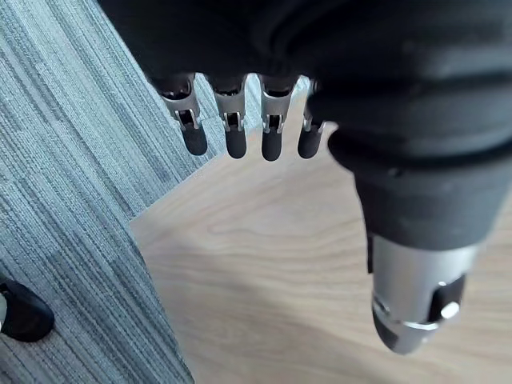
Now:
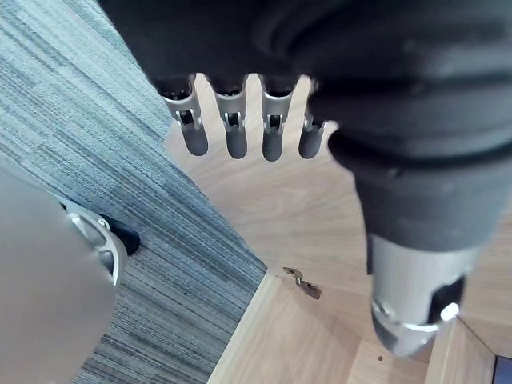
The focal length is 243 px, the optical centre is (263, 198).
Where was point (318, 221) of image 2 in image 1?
[268, 370]
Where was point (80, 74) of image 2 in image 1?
[73, 132]
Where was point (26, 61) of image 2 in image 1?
[23, 106]
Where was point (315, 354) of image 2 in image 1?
out of view
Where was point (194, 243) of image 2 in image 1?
[120, 340]
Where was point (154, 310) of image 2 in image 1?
out of view
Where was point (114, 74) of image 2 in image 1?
[109, 141]
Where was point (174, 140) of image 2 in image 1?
[141, 223]
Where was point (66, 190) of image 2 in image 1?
out of view
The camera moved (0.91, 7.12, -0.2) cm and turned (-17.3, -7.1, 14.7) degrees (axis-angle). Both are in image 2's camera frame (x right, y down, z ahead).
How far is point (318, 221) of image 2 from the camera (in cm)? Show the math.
In image 1: (268, 370)
Lens distortion: small
With the camera's turn undone = (268, 370) rotated by (17.3, 7.1, -14.7) degrees = (325, 270)
Parallax in y = 270 - 221 = 49 px
Pixels from centre = 270 - 198 = 72 px
Depth = (focal length · move down - pixels from centre · move ahead) / parallax = (243 · 7.12 - 72 · (-0.2)) / 49 = (1730.16 - (-14.4)) / 49 = 1744.56 / 49 = 35.6 cm
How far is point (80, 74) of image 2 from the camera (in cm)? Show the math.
In image 1: (73, 132)
Lens distortion: small
With the camera's turn undone = (73, 132) rotated by (17.3, 7.1, -14.7) degrees = (82, 106)
Parallax in y = 106 - 74 = 32 px
Pixels from centre = 106 - 198 = -92 px
Depth = (focal length · move down - pixels from centre · move ahead) / parallax = (243 · 7.12 - (-92) · (-0.2)) / 32 = (1730.16 - 18.4) / 32 = 1711.76 / 32 = 53.5 cm
